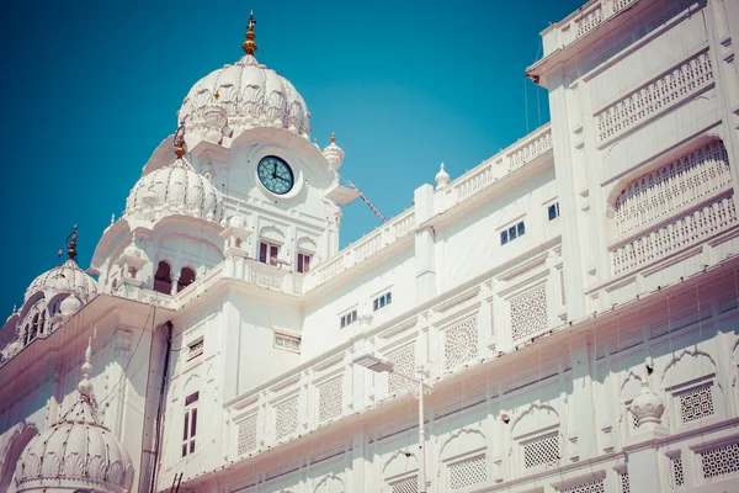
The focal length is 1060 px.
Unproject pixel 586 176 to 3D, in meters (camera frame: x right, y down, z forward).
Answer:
(4.02, -1.29, 19.53)

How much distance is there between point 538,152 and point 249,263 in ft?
35.3

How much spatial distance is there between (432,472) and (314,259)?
1666 centimetres

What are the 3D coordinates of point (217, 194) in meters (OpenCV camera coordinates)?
(-5.14, -1.77, 35.69)

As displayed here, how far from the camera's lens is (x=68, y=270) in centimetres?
3966

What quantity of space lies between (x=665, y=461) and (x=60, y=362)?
23434 mm

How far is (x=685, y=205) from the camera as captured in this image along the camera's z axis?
1761cm

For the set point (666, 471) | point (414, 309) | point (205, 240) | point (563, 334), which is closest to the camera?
point (666, 471)

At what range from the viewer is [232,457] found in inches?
1059

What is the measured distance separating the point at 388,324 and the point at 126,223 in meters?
14.2

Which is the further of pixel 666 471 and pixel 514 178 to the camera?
pixel 514 178

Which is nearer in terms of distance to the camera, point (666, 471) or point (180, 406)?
point (666, 471)

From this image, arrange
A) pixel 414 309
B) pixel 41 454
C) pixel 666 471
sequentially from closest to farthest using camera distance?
pixel 666 471 → pixel 414 309 → pixel 41 454

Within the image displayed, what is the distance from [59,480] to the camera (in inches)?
1038

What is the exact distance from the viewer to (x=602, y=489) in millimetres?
16938

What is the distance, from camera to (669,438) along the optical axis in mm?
15430

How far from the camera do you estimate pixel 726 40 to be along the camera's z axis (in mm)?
17578

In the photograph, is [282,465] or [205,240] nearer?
[282,465]

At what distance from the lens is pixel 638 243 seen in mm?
18156

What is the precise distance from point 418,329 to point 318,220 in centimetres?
1563

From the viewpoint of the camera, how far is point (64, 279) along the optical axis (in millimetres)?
39062

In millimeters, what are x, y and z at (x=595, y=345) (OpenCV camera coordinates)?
(3888, 1706, 18172)

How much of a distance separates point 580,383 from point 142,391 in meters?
16.1
